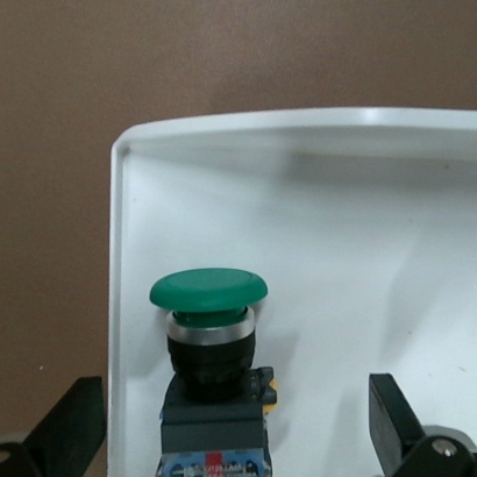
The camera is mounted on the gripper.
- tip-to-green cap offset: Left by 8 mm, up by 37 mm and back by 15 mm.
